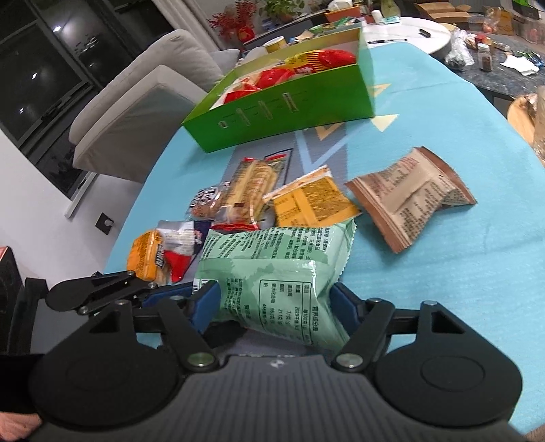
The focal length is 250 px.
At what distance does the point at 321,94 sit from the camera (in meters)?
0.242

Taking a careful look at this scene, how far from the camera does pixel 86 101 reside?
970 mm

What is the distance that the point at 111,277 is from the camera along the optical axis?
0.172 m

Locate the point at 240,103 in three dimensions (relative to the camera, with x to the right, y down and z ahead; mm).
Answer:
(-43, -150, 281)

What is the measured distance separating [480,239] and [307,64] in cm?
30.6

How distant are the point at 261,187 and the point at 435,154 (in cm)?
15.7

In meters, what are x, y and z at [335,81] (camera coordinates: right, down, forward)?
(0.061, -0.148, 0.223)

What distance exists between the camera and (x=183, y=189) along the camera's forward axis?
34.6 cm

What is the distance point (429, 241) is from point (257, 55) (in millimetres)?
976

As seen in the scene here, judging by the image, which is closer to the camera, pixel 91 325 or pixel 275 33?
pixel 91 325

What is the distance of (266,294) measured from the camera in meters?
0.121

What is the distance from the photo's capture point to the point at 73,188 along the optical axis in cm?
91.6

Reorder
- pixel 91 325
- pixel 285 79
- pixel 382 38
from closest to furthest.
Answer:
1. pixel 91 325
2. pixel 285 79
3. pixel 382 38

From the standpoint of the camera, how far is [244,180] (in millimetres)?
241

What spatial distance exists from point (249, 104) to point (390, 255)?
9.22 inches

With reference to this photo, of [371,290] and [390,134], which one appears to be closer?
[371,290]

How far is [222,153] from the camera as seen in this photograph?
0.351 metres

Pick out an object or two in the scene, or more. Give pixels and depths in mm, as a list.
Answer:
- brown packet (412, 200): 147 mm
- sofa (136, 108): 482 mm
- yellow packet (313, 200): 193 mm
